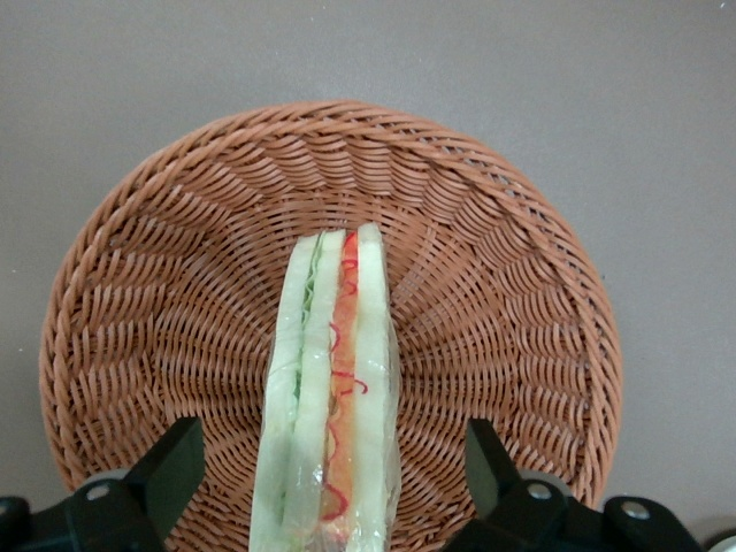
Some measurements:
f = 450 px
- To move the reddish-brown wicker basket @ (151, 289) off the picture by the shortest route, should it be slid left or right?
= left
- Moving the reddish-brown wicker basket @ (151, 289) which way, left or right, would make it less off-centre in the picture?
= right
